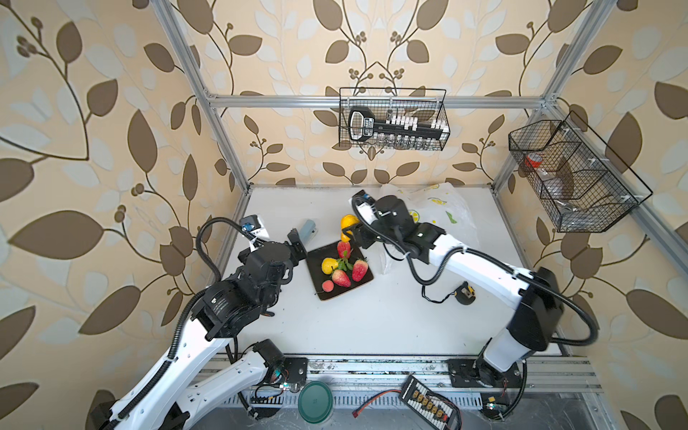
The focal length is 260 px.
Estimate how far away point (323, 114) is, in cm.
98.2
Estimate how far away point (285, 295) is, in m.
0.901
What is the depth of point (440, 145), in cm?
92.4
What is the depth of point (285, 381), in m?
0.732
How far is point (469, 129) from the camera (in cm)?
103.0
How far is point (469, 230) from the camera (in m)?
0.948
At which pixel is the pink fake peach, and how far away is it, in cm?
(328, 285), 88.6 cm
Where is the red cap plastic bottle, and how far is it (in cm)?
(550, 182), 71.3 cm
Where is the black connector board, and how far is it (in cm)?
(425, 402), 69.5 cm
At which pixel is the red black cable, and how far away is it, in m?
(372, 399), 0.716 m
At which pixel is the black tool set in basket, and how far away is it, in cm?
(363, 126), 86.1 cm
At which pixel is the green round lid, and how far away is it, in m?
(315, 401), 0.625 m
